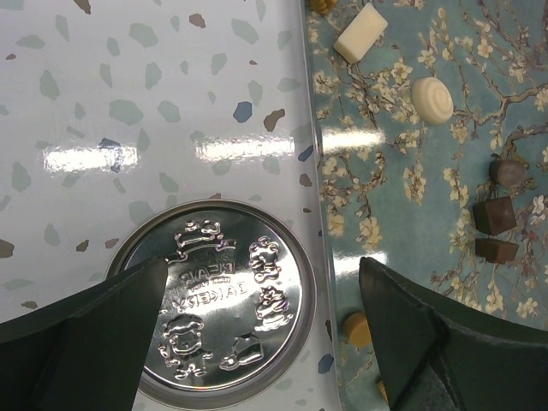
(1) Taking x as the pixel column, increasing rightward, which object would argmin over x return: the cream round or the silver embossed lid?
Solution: the silver embossed lid
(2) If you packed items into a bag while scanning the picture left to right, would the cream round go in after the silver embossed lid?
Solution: yes
